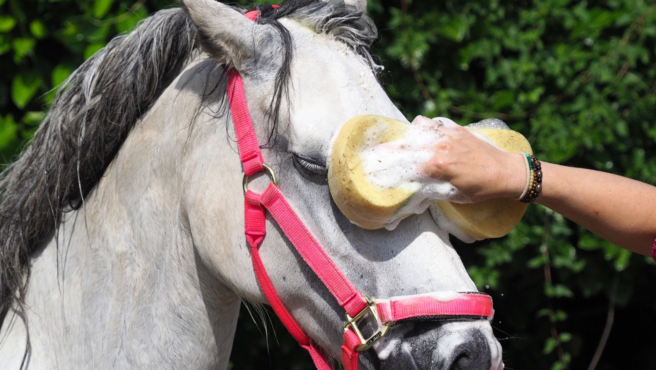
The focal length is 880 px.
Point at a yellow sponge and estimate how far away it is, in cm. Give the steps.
Pixel: (395, 198)
Edges: (328, 166), (525, 204)
Span in pixels = sqrt((525 - 328)^2 + (204 - 166)^2) = 201 px
Real span: about 21.8 cm
Depth = focal length * real span / span in pixels = 880 * 21.8 / 201 = 95.4 cm
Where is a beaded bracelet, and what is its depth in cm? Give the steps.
Pixel: (531, 179)
Edges: (529, 202), (533, 155)
Span in pixels = sqrt((533 - 529)^2 + (202 - 155)^2) = 47 px
Real span: about 5.3 cm
Depth = focal length * real span / span in pixels = 880 * 5.3 / 47 = 99.2 cm
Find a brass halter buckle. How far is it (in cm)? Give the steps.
Pixel: (357, 330)
Edges: (365, 296), (367, 349)
Span in pixels = sqrt((367 - 365)^2 + (349 - 296)^2) = 53 px
Real span: about 5.9 cm
Depth = focal length * real span / span in pixels = 880 * 5.9 / 53 = 98.0 cm
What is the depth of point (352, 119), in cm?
95.9
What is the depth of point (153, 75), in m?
1.108
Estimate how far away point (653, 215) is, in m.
1.033
